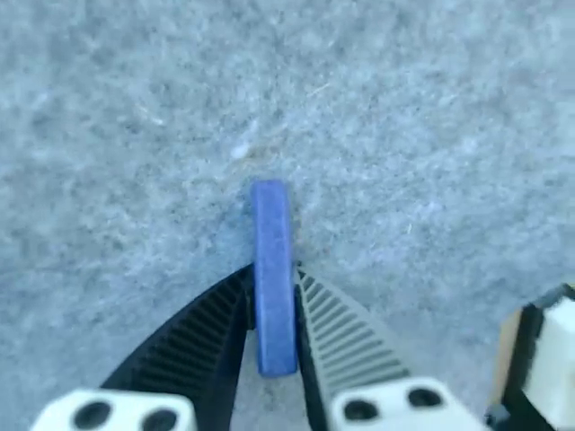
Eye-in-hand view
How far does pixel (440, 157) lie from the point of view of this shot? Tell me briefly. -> That's 0.113m.
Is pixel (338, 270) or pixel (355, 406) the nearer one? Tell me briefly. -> Pixel (355, 406) is closer to the camera.
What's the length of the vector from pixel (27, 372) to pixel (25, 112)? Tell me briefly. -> Estimated: 0.078m.
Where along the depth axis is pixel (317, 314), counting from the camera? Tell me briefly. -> Close to 0.102m.
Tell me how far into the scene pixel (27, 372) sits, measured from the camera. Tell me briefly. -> About 0.119m from the camera.
